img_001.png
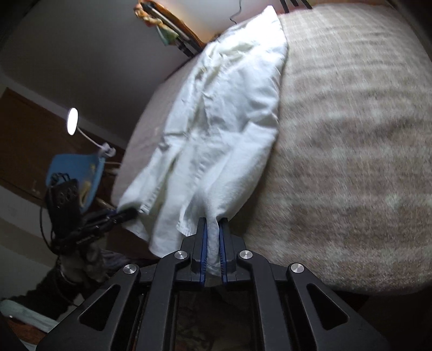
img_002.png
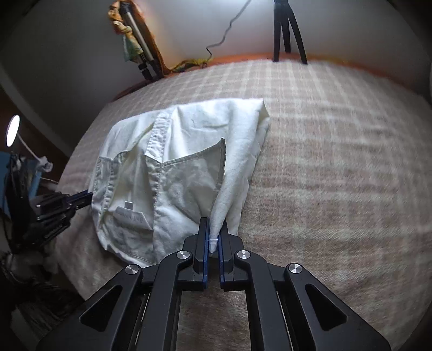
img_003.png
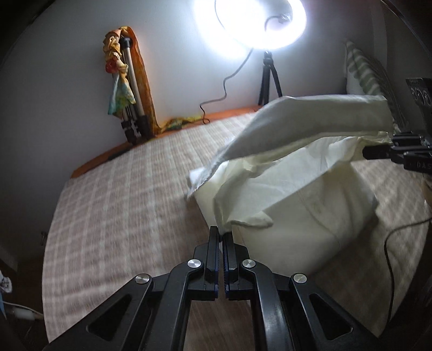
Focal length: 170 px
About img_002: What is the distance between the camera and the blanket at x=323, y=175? I'd say 14.6 centimeters.
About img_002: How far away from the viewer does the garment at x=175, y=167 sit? Close to 14.4 centimeters.
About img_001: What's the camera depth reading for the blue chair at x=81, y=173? It's 83.7 centimeters away.
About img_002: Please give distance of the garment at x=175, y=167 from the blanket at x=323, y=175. That's roughly 14.8 centimeters.
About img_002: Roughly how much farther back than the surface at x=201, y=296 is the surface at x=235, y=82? by 15.2 centimeters
